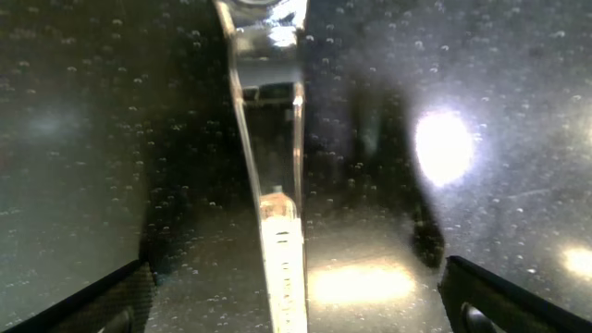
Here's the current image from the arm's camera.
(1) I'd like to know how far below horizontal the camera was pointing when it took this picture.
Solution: 69 degrees.
